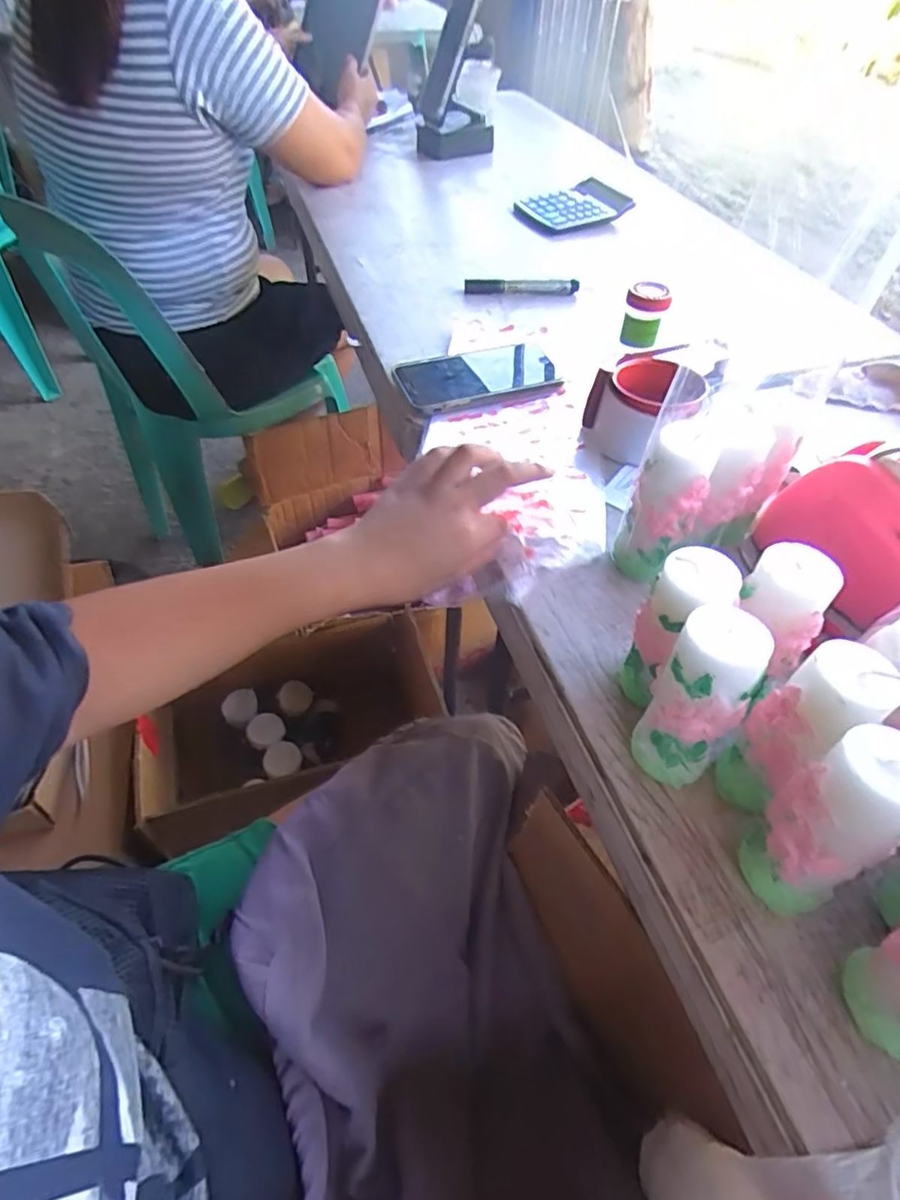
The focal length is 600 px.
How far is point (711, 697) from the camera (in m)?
0.29
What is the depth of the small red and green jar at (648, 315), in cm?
61.0
